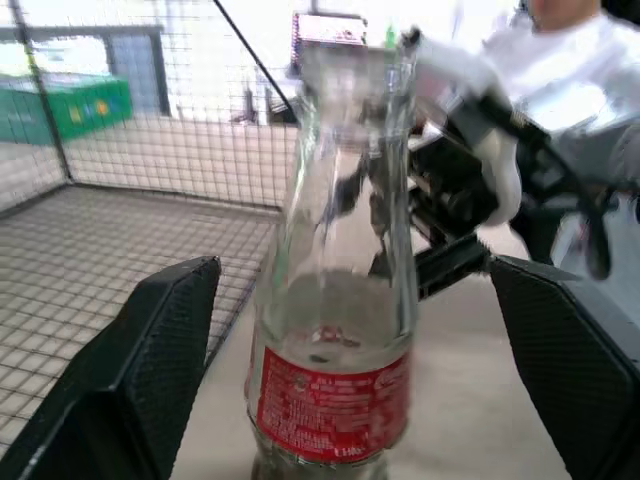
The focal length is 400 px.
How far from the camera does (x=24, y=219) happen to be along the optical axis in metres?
0.366

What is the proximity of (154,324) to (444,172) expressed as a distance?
170mm

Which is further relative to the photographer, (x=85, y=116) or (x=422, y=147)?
(x=85, y=116)

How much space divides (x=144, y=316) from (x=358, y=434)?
0.074 m

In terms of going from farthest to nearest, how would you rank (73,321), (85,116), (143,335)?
1. (85,116)
2. (73,321)
3. (143,335)

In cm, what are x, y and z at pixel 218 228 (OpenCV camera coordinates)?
(-9.4, -1.2, 36.7)

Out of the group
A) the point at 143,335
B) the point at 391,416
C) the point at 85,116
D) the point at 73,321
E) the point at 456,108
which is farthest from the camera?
the point at 85,116

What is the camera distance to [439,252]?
0.659 feet

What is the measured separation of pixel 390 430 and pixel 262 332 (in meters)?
0.048

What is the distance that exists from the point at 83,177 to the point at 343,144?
1.473ft

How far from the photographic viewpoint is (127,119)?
2.164 ft

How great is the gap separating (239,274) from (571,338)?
25.6 cm

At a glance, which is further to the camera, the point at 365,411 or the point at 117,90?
the point at 117,90

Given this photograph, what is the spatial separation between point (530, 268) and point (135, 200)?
405mm

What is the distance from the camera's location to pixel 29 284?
0.915 feet

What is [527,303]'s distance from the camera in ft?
0.271

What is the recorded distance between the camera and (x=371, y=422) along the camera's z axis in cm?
11.2

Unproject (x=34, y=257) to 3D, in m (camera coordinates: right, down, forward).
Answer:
(-0.226, 0.012, 0.311)

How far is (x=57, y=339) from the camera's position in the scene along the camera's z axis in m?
0.235

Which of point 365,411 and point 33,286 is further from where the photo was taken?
point 33,286

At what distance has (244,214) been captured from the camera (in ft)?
1.290

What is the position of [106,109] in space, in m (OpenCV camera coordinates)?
(-0.334, -0.208, 0.616)

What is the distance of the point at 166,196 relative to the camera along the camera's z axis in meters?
0.421
